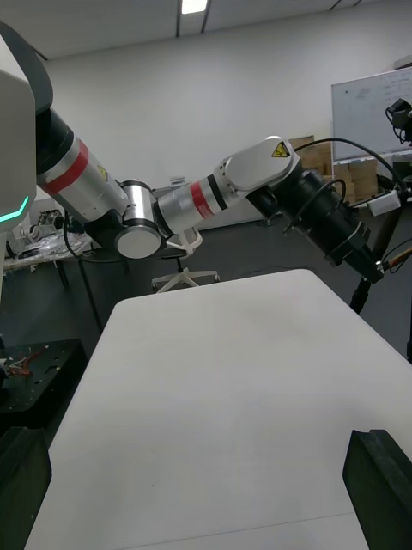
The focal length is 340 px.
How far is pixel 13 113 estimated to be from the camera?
267mm

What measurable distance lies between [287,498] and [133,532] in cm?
21.6

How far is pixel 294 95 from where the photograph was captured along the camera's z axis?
4694 mm

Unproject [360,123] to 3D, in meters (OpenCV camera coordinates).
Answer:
(1.899, -1.815, 3.977)

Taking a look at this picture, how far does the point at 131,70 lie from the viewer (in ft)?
14.934

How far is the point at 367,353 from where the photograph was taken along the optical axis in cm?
73.2

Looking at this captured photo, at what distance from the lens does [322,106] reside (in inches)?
186.64

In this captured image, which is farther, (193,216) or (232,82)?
(232,82)

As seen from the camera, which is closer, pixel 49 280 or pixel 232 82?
pixel 49 280

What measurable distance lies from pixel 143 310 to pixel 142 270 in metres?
2.847

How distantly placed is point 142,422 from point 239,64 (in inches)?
200.57

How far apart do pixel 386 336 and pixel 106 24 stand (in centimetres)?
443.3

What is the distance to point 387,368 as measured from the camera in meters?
0.677

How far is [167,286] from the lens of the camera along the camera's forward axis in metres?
3.161

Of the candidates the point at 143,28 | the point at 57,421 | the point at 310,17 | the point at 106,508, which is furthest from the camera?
the point at 310,17

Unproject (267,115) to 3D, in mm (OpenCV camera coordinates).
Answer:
(938, -2275, 4763)

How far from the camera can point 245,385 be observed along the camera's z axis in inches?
27.67

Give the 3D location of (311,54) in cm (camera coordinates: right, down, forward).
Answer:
(150.3, -302.6, 456.3)

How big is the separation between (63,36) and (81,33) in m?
0.219

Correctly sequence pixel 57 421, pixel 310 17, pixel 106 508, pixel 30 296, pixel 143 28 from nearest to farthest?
pixel 106 508 < pixel 57 421 < pixel 30 296 < pixel 143 28 < pixel 310 17

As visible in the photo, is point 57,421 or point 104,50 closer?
point 57,421

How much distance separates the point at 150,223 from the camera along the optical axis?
1.874 feet

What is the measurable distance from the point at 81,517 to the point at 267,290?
82.7cm
